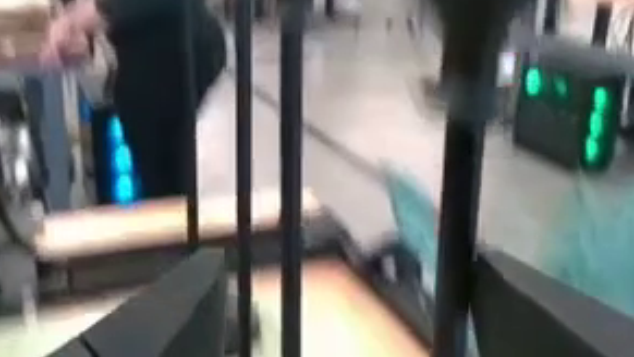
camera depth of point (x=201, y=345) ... 0.3 feet.
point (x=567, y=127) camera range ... 11.0 feet.
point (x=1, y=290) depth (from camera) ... 2.0 feet.
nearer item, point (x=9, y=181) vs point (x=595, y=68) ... Point (x=9, y=181).
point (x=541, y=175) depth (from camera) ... 11.0 feet.
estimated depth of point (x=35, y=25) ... 6.3 feet.
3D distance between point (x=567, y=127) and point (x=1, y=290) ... 10.2 feet.
